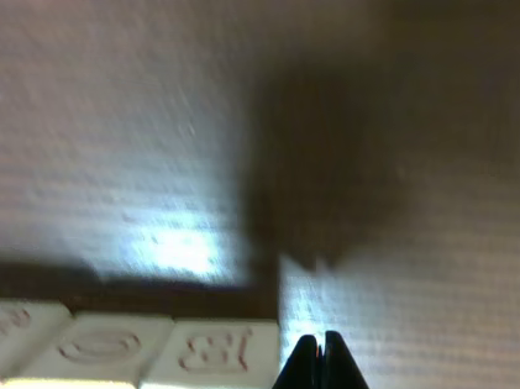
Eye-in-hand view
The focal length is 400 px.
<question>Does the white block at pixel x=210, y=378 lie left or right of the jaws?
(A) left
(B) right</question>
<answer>(A)</answer>
